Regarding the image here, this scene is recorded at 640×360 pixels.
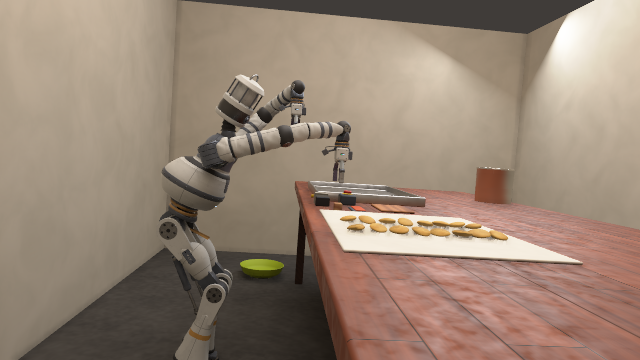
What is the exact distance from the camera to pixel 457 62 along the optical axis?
14.571 feet

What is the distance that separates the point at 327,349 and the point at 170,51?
3.102 meters

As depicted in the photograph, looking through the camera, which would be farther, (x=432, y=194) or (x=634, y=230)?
(x=432, y=194)

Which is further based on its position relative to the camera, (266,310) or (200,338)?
(266,310)

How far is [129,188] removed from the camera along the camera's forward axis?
325.0cm

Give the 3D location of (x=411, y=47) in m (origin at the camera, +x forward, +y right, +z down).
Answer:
(4.397, 0.916, -1.327)

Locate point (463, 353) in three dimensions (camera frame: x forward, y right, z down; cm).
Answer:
(48.2, 15.7, 19.0)

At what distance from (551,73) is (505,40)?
0.674 metres

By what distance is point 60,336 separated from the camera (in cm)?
223.4

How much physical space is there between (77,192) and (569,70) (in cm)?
385.6

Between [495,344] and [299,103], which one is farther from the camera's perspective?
[299,103]

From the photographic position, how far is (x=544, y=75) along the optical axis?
4.124 m

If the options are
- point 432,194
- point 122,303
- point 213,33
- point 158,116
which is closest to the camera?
point 122,303

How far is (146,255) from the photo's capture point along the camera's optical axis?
12.383ft

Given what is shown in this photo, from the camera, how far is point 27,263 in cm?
199.7

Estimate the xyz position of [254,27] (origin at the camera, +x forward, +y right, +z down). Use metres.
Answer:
(4.269, -0.637, -1.482)

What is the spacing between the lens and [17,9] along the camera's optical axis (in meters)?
1.804

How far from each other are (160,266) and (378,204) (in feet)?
7.884

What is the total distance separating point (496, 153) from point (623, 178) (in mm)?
1504

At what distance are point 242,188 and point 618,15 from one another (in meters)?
3.422

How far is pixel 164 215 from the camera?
1948mm

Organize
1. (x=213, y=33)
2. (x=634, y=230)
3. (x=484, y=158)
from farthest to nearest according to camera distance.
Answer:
1. (x=484, y=158)
2. (x=213, y=33)
3. (x=634, y=230)

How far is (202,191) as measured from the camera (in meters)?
1.809
